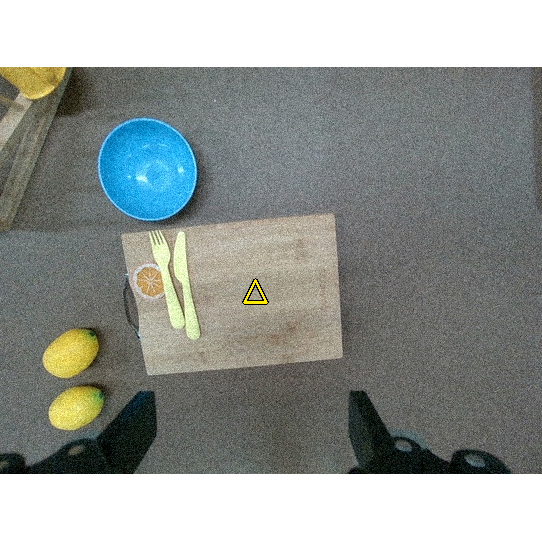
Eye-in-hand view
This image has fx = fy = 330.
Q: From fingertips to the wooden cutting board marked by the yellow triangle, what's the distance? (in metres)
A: 0.359
